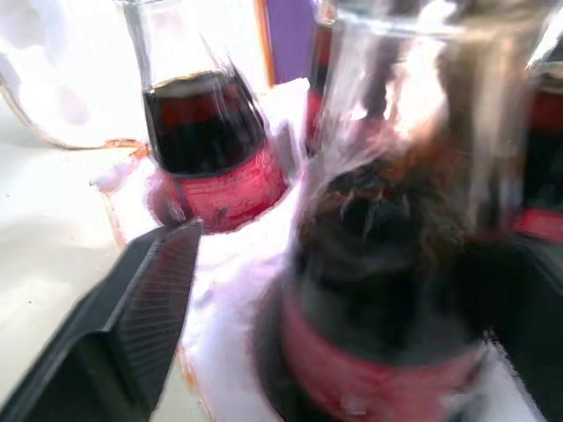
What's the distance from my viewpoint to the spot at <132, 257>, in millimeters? Around 69 millimeters.
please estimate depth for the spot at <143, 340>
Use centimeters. Around 6.2 centimeters.
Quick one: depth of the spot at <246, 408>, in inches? Around 3.7 inches.
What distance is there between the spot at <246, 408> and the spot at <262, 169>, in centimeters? Around 9.0 centimeters.
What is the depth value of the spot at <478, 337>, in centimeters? Around 7.4 centimeters.
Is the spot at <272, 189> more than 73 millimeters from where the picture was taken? Yes.
